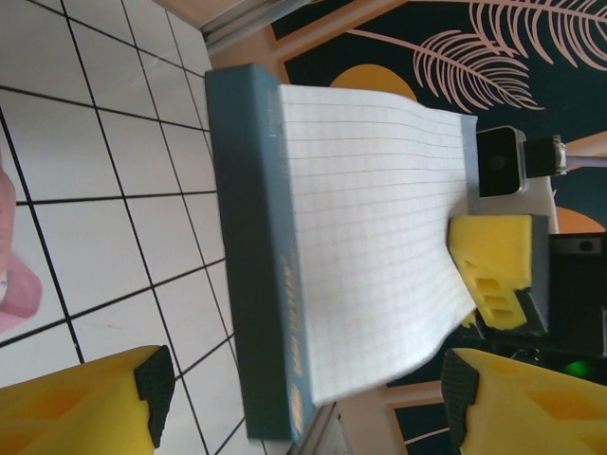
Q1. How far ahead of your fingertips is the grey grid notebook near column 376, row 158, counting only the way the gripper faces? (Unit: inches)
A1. 1.7 in

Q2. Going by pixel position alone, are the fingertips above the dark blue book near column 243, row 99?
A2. No

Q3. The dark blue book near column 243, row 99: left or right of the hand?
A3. Left

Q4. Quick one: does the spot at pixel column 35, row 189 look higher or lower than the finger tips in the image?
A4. Higher

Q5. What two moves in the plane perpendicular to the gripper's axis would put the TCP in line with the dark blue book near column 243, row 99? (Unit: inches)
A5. 0.5 in to the left / 2.4 in up

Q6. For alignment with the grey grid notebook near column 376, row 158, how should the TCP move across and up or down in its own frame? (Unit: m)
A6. 0.021 m to the right / 0.041 m up

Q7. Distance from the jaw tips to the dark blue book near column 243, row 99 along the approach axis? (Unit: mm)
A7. 13 mm

